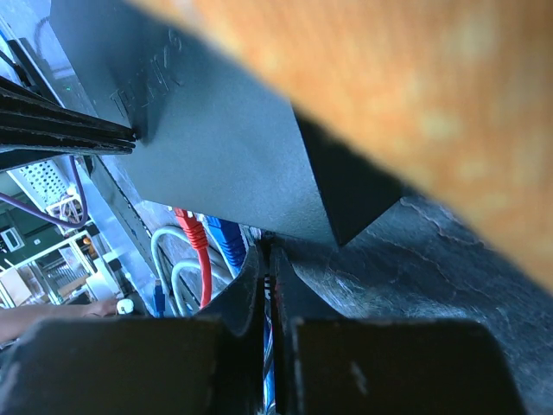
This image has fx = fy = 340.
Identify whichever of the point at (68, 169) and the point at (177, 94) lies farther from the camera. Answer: That would be the point at (68, 169).
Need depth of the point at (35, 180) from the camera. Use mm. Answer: Close to 758 mm.
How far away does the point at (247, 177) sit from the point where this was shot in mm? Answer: Depth: 93 mm.
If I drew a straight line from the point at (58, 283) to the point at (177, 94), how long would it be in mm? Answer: roughly 4095 mm
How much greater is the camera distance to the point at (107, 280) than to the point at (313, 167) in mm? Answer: Something like 974 mm.
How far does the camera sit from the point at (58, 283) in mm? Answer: Looks like 3456 mm.
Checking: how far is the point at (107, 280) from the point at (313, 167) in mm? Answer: My estimate is 1132 mm.
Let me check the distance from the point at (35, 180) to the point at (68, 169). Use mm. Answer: Roughly 97 mm in a straight line.
